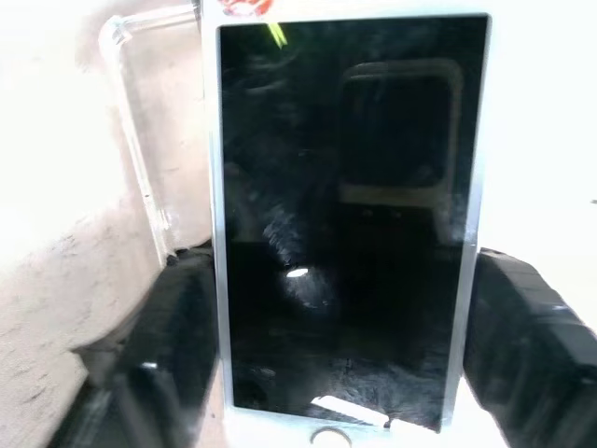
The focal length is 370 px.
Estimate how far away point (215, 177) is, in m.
0.078
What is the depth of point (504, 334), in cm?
6.7
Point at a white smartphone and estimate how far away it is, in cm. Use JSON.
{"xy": [342, 109], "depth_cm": 7.0}
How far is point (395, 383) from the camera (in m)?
0.078
